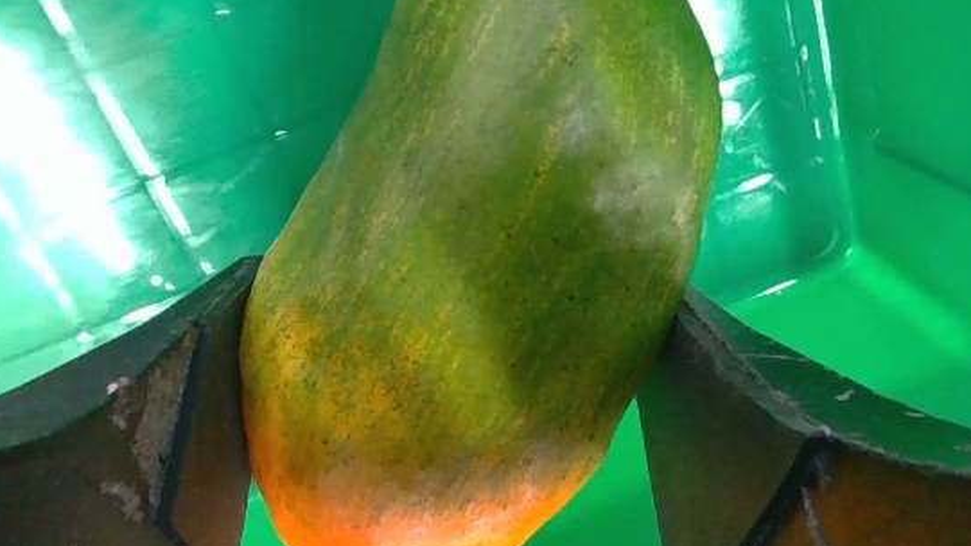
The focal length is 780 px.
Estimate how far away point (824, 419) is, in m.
0.076
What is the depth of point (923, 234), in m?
0.161
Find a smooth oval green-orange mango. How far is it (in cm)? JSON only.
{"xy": [481, 259], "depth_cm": 10.2}
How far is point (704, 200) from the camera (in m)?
0.112
